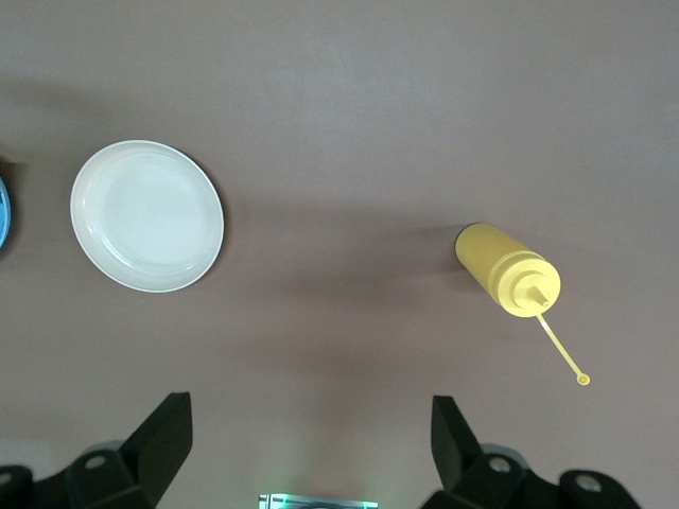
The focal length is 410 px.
the white plate width, estimated (meters): 0.200
estimated 3D distance, the yellow squeeze bottle @ (522, 281) to the white plate @ (146, 217) (meters): 0.466
